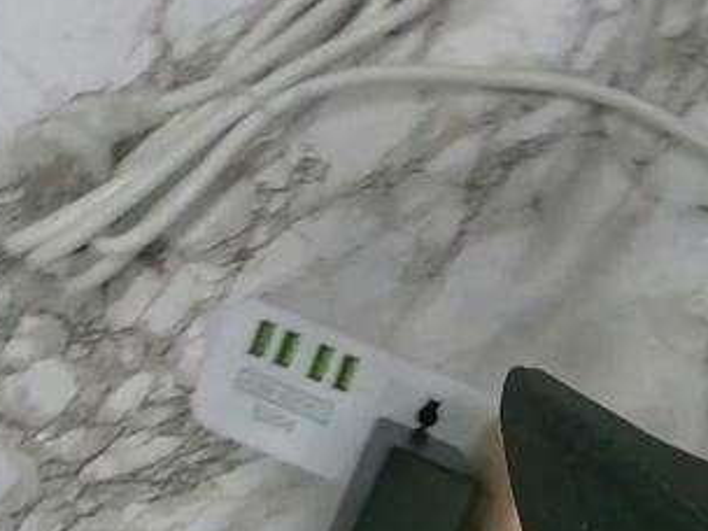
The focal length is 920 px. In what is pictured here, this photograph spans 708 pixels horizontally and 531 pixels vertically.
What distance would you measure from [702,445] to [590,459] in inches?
10.43

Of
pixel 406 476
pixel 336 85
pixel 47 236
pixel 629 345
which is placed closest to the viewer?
pixel 406 476

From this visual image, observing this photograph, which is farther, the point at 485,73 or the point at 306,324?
the point at 485,73

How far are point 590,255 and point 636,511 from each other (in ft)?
0.86

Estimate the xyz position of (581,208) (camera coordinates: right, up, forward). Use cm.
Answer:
(8.4, 2.1, 35.1)

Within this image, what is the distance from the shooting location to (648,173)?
0.35 m

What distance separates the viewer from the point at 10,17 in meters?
0.34

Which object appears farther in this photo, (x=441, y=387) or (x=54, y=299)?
(x=54, y=299)

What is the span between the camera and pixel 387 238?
348mm

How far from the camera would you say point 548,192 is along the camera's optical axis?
1.151 feet

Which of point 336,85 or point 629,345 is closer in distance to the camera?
point 336,85

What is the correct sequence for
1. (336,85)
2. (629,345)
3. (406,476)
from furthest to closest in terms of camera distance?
(629,345) > (336,85) > (406,476)

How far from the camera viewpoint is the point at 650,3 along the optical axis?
353mm

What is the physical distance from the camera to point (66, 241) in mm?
299

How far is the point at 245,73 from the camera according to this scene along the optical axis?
1.070ft

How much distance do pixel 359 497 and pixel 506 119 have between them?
15.3 cm

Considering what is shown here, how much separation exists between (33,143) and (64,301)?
0.06 m

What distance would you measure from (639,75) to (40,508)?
0.28m

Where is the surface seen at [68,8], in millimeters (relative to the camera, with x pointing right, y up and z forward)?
(-110, 99, 344)

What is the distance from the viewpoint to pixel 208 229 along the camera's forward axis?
0.35 meters

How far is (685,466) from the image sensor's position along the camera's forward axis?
102 millimetres

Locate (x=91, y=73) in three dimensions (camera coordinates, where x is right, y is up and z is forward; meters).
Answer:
(-0.101, 0.074, 0.344)

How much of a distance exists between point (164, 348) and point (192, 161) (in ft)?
0.24
